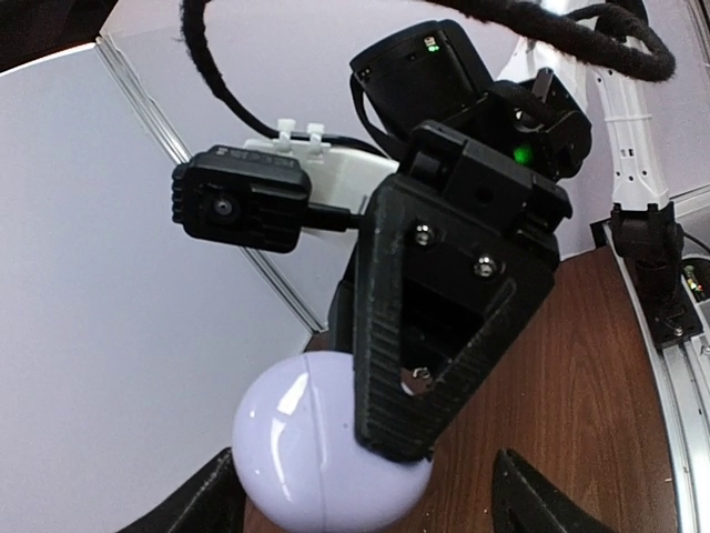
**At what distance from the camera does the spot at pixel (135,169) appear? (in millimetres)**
The camera is 690 millimetres from the spot at pixel (135,169).

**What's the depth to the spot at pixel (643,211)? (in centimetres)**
Close to 33.0 centimetres.

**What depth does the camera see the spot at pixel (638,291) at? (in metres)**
I'd say 0.430 metres.

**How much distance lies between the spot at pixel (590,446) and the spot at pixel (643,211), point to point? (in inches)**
approx 10.4 inches

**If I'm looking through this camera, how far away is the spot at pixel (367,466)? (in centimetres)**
I'd say 7.3 centimetres.

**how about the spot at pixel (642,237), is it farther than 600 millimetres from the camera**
no

